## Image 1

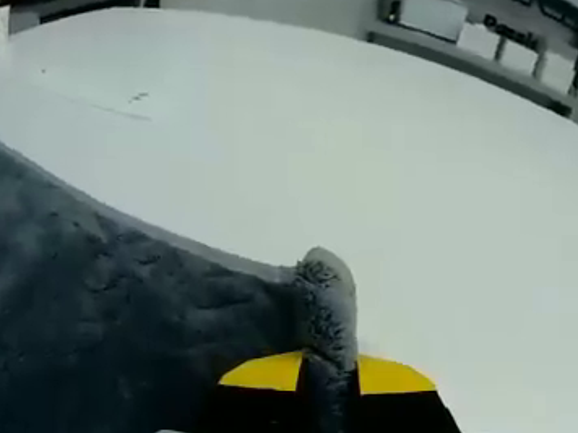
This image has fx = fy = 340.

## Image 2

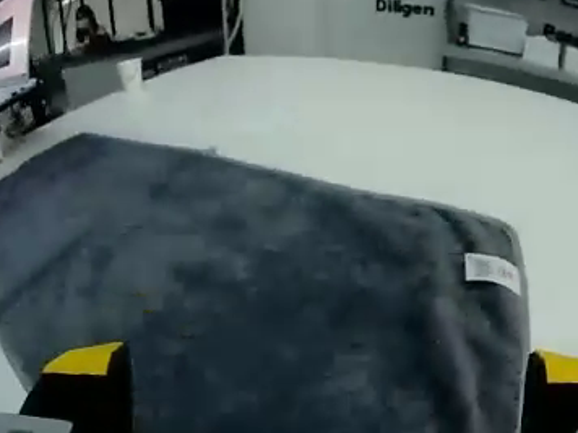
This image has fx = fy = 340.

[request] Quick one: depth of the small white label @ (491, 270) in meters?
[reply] Approximately 0.236 meters.
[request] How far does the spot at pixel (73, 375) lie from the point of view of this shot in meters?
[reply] 0.084 meters from the camera.
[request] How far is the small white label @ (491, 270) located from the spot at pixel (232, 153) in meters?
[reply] Best guess: 0.338 meters.
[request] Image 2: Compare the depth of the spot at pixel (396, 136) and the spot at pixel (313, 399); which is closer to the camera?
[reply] The spot at pixel (313, 399) is the nearer one.
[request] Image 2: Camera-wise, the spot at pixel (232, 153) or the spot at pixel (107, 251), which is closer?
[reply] Should be the spot at pixel (107, 251).
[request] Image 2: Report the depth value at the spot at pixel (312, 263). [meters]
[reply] It's 0.265 meters away.
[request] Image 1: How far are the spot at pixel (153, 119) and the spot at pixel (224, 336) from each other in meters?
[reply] Straight line: 0.209 meters.
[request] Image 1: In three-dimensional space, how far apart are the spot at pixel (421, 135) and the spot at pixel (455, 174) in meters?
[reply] It comes to 0.069 meters.
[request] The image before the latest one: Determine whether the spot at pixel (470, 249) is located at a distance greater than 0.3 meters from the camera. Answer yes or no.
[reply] no
